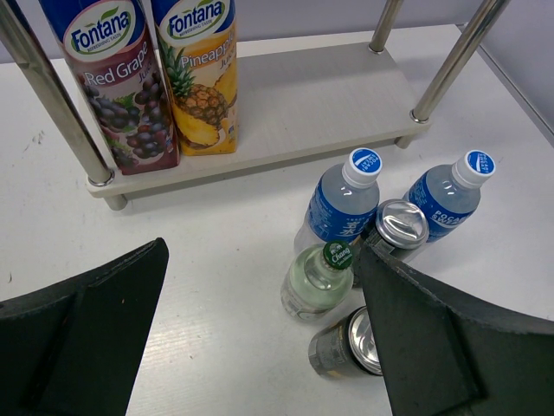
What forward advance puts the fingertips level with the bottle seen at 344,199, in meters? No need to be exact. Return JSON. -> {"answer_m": 0.13}
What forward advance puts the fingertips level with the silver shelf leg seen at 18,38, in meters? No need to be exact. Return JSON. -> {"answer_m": 0.17}
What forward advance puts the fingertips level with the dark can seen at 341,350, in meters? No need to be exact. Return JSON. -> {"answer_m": 0.01}
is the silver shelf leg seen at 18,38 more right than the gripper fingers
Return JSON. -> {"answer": false}
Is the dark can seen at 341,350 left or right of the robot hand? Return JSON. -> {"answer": "right"}
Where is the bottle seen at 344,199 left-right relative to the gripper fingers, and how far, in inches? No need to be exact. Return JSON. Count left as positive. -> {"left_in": -3}
